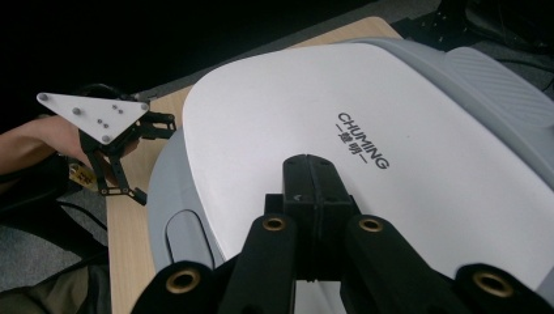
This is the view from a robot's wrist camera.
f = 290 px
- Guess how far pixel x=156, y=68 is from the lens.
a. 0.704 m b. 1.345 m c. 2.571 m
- b. 1.345 m
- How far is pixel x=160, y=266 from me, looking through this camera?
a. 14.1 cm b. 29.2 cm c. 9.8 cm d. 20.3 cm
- a. 14.1 cm
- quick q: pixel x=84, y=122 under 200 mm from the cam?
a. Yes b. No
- b. No
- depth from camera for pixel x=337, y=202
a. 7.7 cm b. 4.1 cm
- a. 7.7 cm
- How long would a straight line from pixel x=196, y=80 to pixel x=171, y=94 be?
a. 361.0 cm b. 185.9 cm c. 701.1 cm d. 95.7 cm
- d. 95.7 cm
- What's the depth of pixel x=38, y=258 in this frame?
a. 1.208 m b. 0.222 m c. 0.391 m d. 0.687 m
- a. 1.208 m
